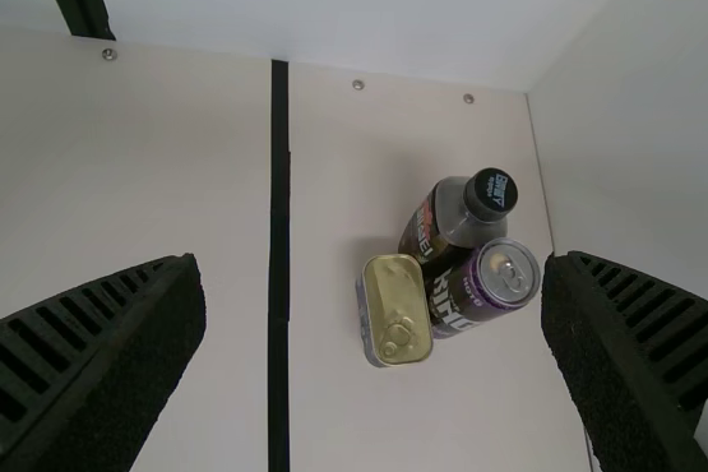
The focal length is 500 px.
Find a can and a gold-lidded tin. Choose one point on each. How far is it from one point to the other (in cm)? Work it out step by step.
Can: at (498, 280), depth ≈ 37.8 cm
Gold-lidded tin: at (396, 322), depth ≈ 44.8 cm
Gap in the image plane ≈ 9.0 cm
Depth gap = 44.8 - 37.8 = 7.0 cm
Straight-line distance = √(gap in the image plane² + depth gap²) = √(9.0² + 7.0²) = 11.4 cm
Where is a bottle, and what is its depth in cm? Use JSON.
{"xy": [463, 211], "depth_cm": 40.3}
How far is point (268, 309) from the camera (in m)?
0.464
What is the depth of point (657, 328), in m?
0.083
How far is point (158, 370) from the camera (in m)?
0.085
